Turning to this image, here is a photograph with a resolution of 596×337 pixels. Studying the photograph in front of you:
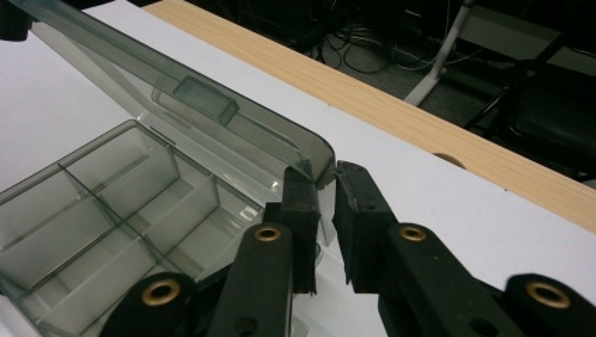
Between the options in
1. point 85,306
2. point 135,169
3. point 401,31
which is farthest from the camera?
point 401,31

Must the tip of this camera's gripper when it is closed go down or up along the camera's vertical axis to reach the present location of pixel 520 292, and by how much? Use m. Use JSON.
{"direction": "down", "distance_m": 0.017}

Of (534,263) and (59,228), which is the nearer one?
(59,228)

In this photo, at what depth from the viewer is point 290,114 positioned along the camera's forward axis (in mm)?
343

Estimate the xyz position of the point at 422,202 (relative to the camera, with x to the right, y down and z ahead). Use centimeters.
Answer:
(11.4, 3.2, 27.9)

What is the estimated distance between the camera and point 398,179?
294 millimetres

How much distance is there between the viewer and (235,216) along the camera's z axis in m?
0.252

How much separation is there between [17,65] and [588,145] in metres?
1.068

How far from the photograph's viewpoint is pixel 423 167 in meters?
0.306

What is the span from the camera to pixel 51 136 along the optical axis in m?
0.291

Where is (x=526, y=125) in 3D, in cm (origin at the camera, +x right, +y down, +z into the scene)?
(57.2, -10.6, 75.6)

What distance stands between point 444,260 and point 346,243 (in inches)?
1.05

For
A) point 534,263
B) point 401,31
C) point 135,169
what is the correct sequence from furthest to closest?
1. point 401,31
2. point 534,263
3. point 135,169

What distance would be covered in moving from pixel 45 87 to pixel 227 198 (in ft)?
0.871

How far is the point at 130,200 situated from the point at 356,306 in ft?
0.614

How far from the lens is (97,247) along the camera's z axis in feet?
0.736

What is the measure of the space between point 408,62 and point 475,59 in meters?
0.409

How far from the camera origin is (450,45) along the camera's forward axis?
4.563ft

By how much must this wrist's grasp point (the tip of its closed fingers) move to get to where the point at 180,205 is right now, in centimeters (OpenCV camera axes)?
(-8.9, 2.0, 9.8)

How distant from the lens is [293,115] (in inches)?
13.46

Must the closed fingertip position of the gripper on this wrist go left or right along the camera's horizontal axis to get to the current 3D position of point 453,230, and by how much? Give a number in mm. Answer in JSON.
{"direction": "right", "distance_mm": 126}

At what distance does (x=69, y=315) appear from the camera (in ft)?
0.564

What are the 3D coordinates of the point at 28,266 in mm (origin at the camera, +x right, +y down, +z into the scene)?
(-169, 62, 191)

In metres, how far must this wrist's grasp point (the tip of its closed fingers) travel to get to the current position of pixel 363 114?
0.296

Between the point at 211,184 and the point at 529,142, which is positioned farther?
the point at 529,142

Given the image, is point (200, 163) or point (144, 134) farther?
point (144, 134)

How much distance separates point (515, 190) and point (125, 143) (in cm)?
39.1
